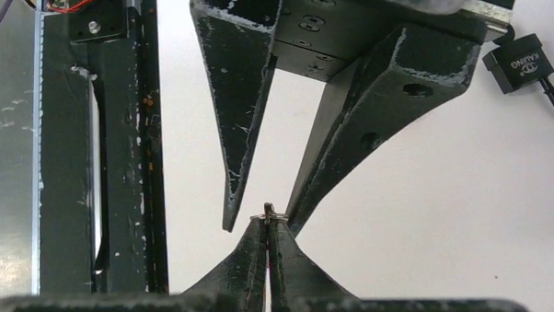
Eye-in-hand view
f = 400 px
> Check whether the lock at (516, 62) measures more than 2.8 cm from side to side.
yes
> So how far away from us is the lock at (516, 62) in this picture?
Roughly 41.4 cm from the viewpoint.
